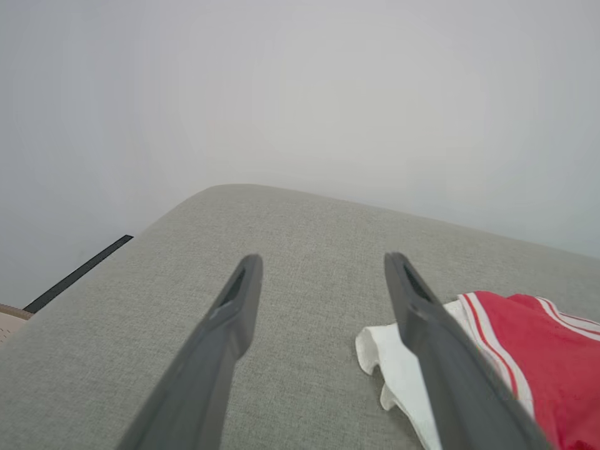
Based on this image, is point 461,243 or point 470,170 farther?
point 470,170

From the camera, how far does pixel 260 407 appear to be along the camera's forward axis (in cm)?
20.7

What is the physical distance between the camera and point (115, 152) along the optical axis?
29.53 inches

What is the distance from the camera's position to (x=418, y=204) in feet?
2.029

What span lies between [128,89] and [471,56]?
66.5 cm

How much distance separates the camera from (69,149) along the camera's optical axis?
679mm

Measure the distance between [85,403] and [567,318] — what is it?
390 mm

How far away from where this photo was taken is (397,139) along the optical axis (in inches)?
22.32

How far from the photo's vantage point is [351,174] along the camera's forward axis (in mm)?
623

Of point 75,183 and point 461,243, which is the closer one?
point 461,243

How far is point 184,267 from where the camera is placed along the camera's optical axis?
32.7cm

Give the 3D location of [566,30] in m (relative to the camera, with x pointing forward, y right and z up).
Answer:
(0.425, 0.414, 0.303)

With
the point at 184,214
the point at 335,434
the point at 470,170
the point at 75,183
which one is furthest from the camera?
the point at 75,183

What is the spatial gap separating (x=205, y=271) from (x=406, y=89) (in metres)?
0.448

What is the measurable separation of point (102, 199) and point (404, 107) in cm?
73.8

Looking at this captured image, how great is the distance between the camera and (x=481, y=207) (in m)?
0.591

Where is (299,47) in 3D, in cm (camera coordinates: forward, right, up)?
(53.1, -0.1, 31.1)

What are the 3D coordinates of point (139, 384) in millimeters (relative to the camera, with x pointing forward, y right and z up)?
(222, -111, -111)

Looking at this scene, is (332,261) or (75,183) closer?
(332,261)

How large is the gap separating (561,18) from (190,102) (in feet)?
2.177

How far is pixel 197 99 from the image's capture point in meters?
0.628

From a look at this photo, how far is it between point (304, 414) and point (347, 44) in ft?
1.755

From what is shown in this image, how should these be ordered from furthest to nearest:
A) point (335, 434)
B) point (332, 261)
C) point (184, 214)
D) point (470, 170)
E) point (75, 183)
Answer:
point (75, 183) → point (470, 170) → point (184, 214) → point (332, 261) → point (335, 434)
